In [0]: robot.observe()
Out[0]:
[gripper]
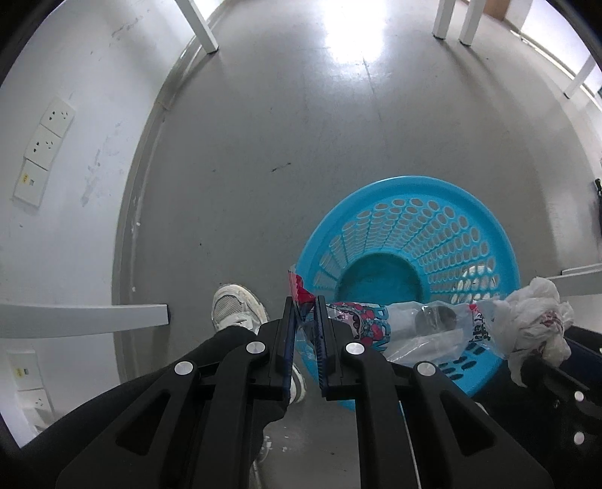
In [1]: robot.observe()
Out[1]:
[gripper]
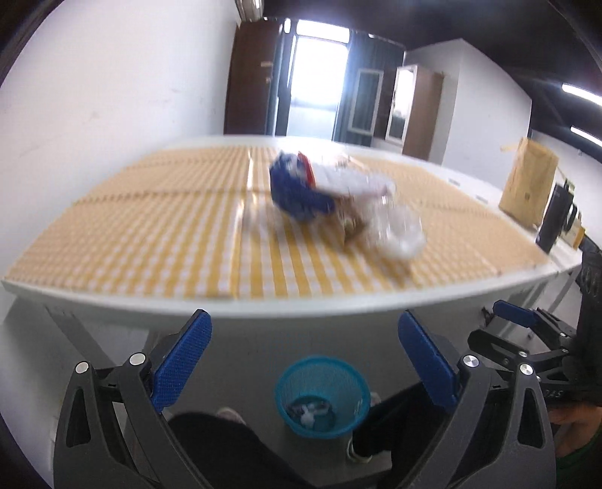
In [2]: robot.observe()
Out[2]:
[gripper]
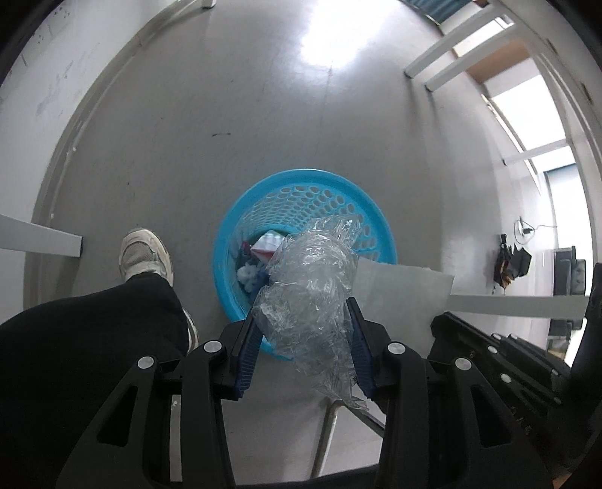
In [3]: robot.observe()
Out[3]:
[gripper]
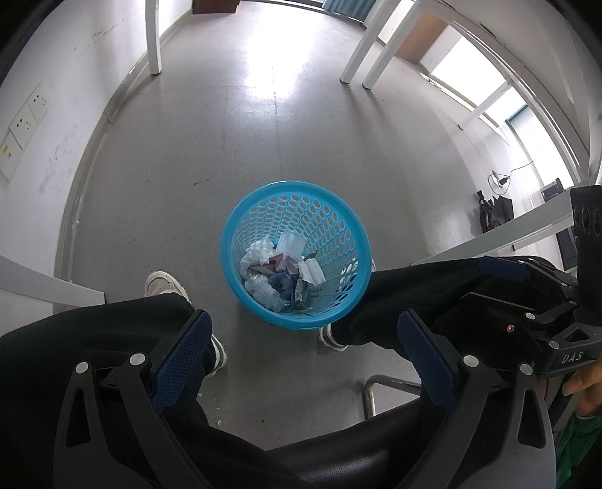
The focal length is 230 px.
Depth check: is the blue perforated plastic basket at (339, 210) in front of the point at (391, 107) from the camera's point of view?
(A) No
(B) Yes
(B)
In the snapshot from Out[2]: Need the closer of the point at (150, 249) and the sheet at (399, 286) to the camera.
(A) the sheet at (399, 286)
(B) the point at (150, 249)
(A)
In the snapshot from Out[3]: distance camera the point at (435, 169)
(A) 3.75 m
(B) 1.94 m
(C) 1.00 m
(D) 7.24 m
(C)
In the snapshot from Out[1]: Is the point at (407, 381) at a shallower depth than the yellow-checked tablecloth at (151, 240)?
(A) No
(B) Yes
(A)
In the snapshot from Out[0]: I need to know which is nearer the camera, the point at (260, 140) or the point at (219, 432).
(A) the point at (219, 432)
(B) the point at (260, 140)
(A)
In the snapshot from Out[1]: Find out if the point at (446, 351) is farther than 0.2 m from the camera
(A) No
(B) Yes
(A)
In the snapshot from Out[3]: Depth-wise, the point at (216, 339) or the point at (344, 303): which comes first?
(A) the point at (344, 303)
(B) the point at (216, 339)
(A)
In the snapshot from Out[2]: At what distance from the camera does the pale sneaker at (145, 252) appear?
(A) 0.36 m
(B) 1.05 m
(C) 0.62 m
(A)
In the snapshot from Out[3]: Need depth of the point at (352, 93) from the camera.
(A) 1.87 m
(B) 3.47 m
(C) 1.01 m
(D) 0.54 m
(C)
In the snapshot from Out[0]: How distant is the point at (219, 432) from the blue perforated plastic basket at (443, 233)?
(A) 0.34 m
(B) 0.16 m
(A)
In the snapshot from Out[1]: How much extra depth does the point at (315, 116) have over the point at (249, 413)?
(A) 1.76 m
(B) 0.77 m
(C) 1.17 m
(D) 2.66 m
(D)
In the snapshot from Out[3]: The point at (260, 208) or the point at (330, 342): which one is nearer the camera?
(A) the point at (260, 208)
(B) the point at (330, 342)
(A)
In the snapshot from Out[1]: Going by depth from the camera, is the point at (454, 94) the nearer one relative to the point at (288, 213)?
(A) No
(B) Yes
(A)
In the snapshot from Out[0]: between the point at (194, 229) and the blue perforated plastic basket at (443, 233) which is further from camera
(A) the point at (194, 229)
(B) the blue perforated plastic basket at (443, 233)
(A)
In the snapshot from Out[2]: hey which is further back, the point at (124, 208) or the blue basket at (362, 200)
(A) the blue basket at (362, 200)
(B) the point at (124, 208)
(B)
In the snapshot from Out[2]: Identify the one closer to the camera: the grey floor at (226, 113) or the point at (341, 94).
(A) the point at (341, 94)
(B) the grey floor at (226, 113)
(B)
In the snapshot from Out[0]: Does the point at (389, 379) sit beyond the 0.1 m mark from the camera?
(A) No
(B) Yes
(A)
